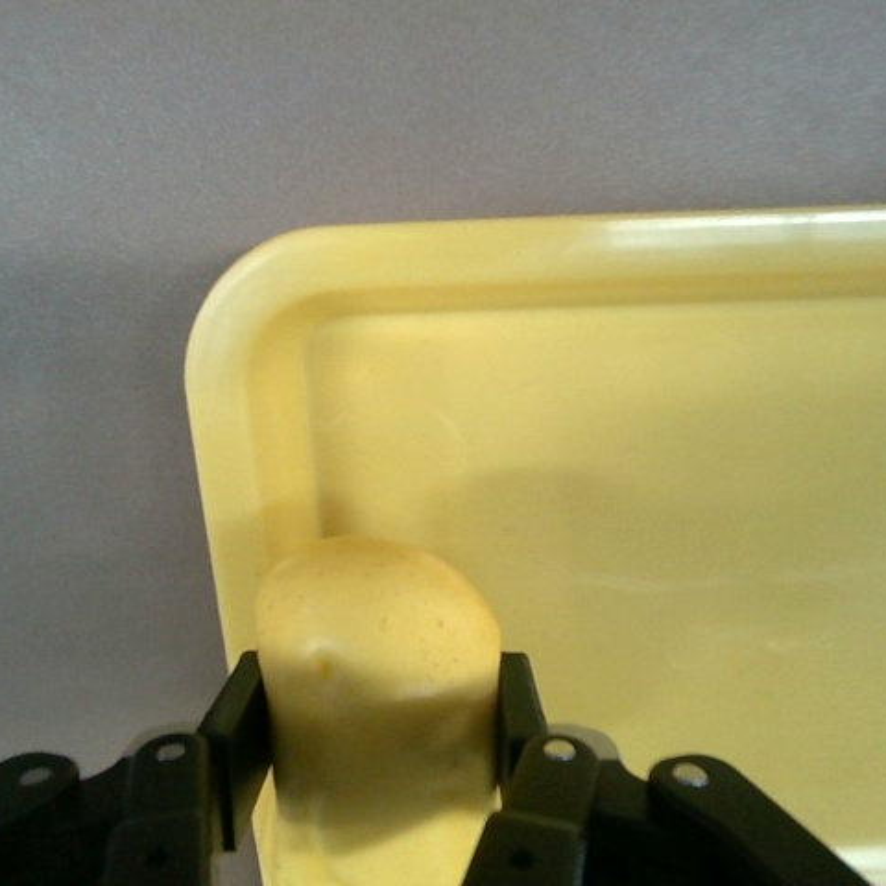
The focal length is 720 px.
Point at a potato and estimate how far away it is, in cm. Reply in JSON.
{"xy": [379, 693], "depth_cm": 11.8}
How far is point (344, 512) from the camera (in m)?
0.206
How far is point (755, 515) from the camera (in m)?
0.206
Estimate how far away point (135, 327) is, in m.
0.193
